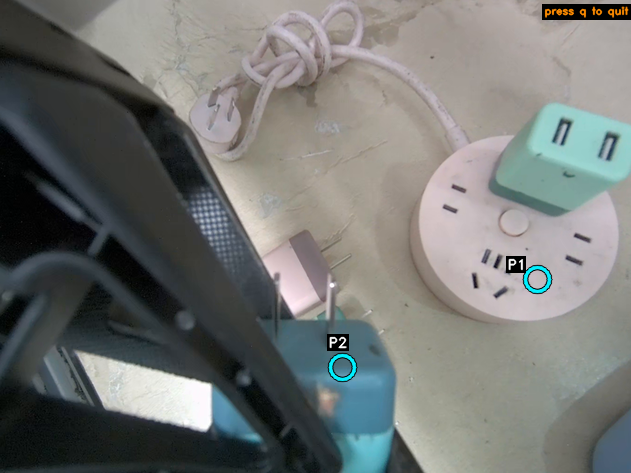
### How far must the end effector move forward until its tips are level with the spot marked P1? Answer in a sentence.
In the gripper's forward direction, the gap from the tips to the spot marked P1 measures 8.2 cm.

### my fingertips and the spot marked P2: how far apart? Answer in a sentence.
The spot marked P2 lies roughly 4.2 cm from the fingertips.

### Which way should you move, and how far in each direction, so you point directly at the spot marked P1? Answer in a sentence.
The gripper is lined up with the spot marked P1 once it moves 12.7 cm right and 0.4 cm up.

